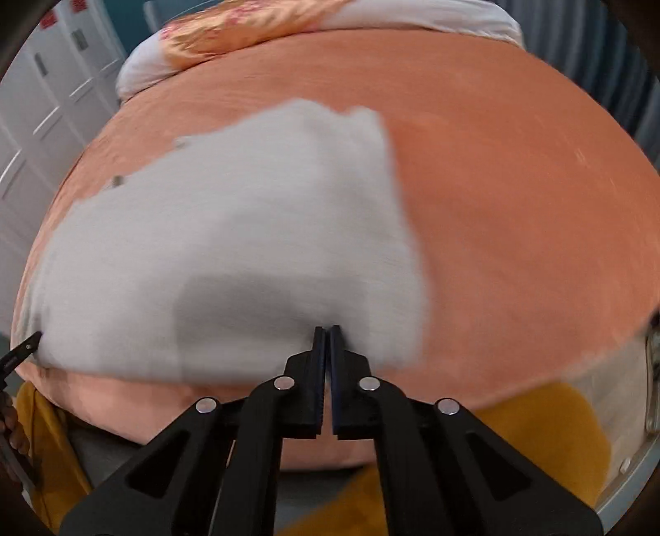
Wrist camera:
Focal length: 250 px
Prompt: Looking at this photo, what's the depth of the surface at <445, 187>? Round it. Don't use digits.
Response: Eighteen centimetres.

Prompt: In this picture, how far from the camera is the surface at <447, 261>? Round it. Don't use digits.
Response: Fifteen centimetres.

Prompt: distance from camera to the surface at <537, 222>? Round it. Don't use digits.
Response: Fifteen centimetres.

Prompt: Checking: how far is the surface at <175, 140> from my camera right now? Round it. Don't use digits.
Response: Thirty centimetres.

